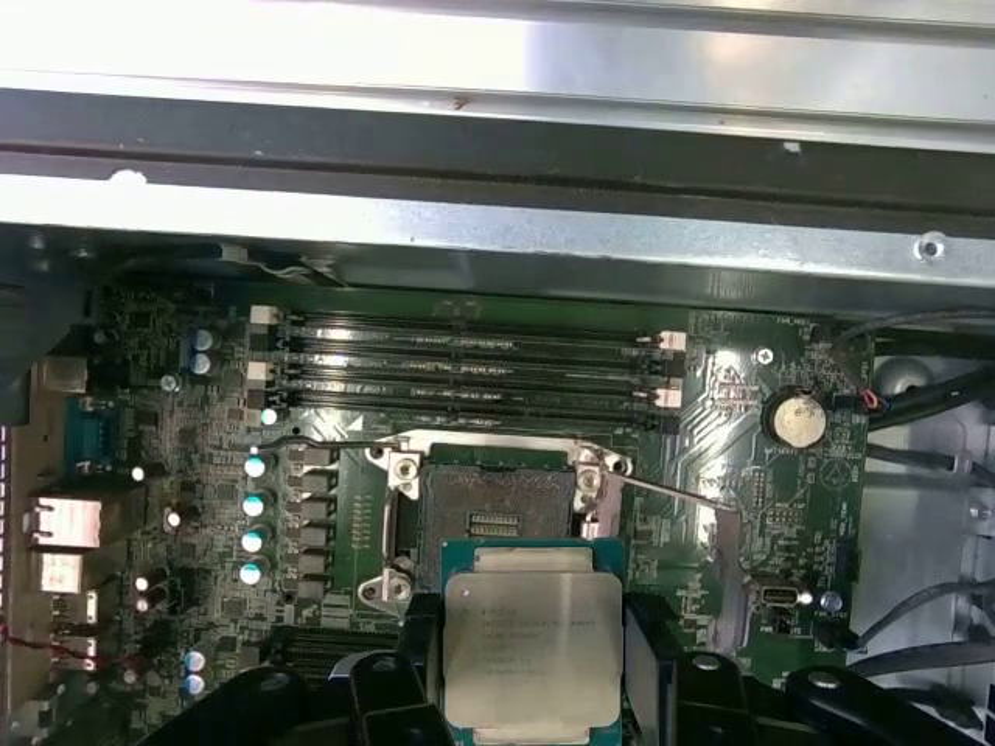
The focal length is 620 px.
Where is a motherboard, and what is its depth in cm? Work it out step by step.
Pixel: (285, 443)
Opposite edges: (44, 511), (859, 520)
Apparent span = √((859 - 44)² + (520 - 511)²) = 815 px
True span ≈ 30.2 cm
Distance = focal length × true span / apparent span = 620 × 30.2 / 815 = 23.0 cm
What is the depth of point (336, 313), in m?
0.237
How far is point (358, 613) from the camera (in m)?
0.243
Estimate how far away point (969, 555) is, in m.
0.255
